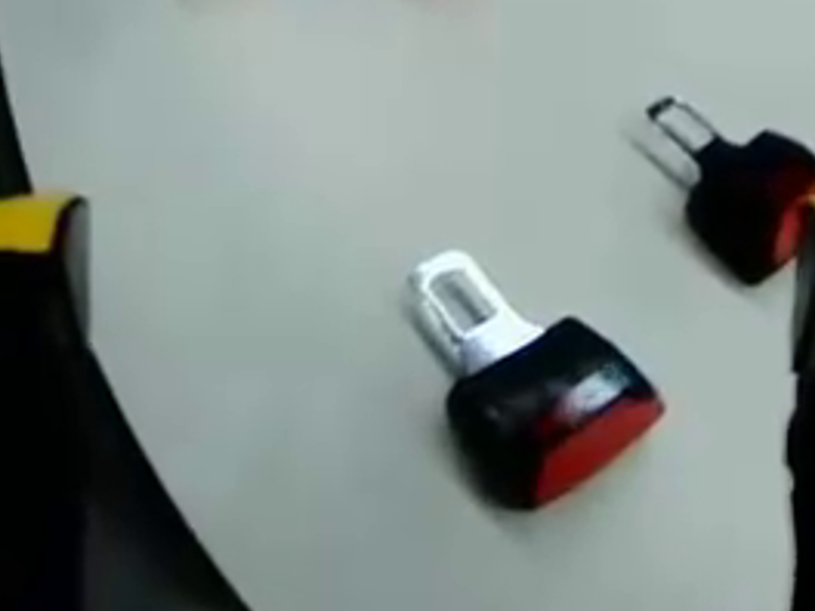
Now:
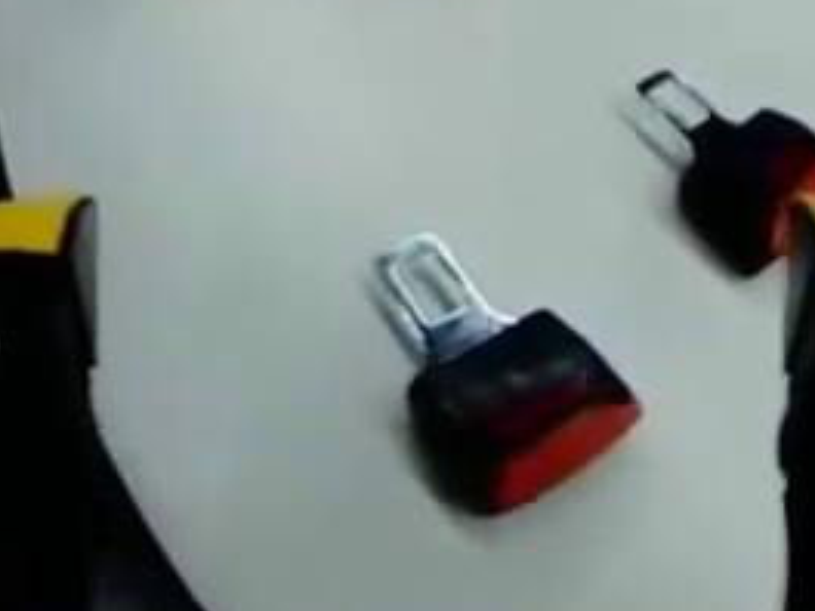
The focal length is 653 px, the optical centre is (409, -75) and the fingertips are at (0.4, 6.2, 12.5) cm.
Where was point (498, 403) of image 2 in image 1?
[534, 406]
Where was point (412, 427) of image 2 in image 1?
[449, 430]
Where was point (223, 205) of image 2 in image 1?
[251, 226]
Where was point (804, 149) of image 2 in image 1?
[803, 168]
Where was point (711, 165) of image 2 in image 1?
[716, 183]
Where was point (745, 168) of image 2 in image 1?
[748, 185]
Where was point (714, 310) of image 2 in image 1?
[722, 316]
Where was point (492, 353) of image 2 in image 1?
[524, 359]
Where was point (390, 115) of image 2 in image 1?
[411, 139]
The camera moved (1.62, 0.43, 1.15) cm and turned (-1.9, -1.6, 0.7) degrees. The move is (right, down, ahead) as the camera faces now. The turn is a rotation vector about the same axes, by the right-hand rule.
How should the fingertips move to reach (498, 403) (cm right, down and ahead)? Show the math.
Match in image 1: (534, 406)
Lens distortion: too large to triangulate
Estimated depth ≈ 12.7 cm
Right of the camera ≈ 2.2 cm
Down from the camera ≈ 11.7 cm
From the fingertips = (right, down, depth) − fingertips = (2.2, 11.7, 12.7) − (0.4, 6.2, 12.5) = (1.8, 5.5, 0.2) cm
Between the fingers? no
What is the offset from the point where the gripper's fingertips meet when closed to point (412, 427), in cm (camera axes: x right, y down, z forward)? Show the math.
Match in image 1: (449, 430)
Lens distortion: too large to triangulate
Estimated depth ≈ 14.2 cm
Right of the camera ≈ 0.1 cm
Down from the camera ≈ 14.0 cm
From the fingertips = (right, down, depth) − fingertips = (0.1, 14.0, 14.2) − (0.4, 6.2, 12.5) = (-0.3, 7.8, 1.7) cm
Between the fingers? no
